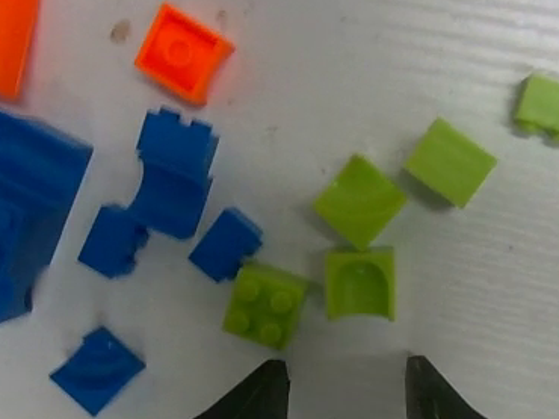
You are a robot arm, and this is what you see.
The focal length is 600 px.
To correct an aim that landed on the lime green lego located at (446, 161) when the blue brick located at (234, 236) was the target, which way in the image should it move, right or left?
Options: right | left
left
Which direction, right or left, should a viewer glance to move from the lime green lego located at (446, 161) over to the blue brick located at (234, 236) in this picture?
Options: right | left
left
